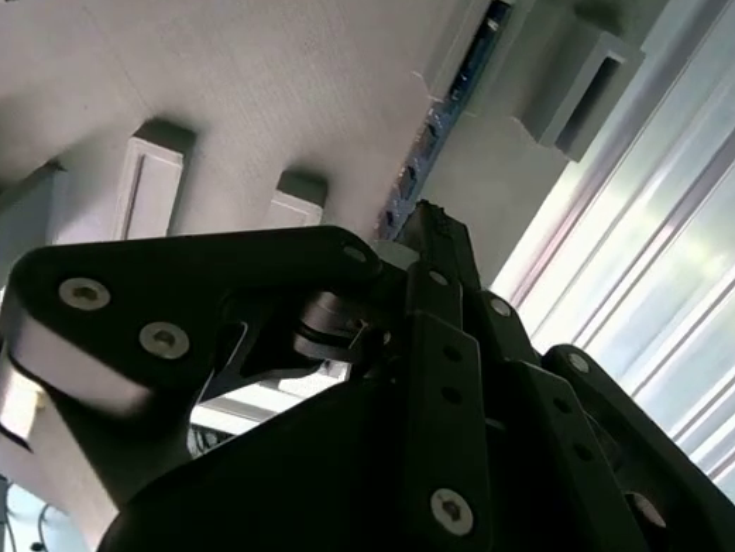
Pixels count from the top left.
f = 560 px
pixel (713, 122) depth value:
0.19 metres
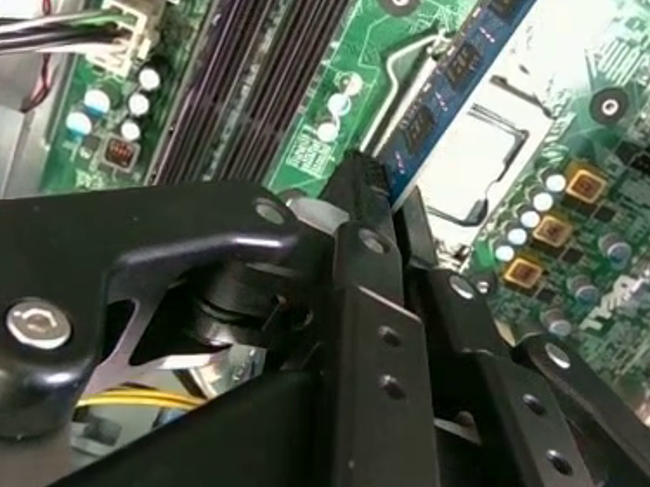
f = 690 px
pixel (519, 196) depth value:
0.23 metres
